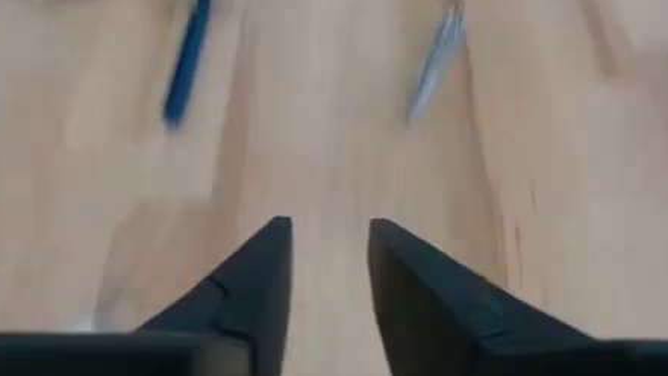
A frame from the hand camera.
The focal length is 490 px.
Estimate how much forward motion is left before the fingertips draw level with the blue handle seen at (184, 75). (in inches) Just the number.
7.4
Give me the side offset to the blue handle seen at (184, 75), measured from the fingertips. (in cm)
7.4 left
